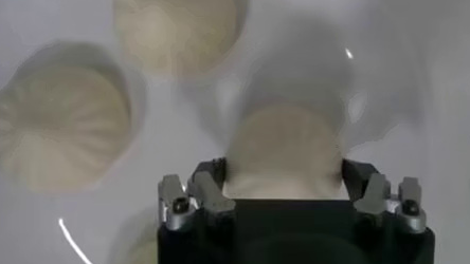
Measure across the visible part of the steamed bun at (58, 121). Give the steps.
Real size ≈ 8.4 cm
Opposite edges: (58, 66), (58, 190)
Size in the image = 190 − 66 = 124 px
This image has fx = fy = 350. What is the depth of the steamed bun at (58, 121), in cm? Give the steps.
Distance = focal length × real size ÷ size in the image = 350 × 8.4 ÷ 124 = 23.7 cm
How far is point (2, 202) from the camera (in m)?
0.23
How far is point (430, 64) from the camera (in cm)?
26.1
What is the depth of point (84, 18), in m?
0.23
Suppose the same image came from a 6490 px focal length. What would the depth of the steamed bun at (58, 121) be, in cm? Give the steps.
Distance = focal length × real size ÷ size in the image = 6490 × 8.4 ÷ 124 = 439.6 cm
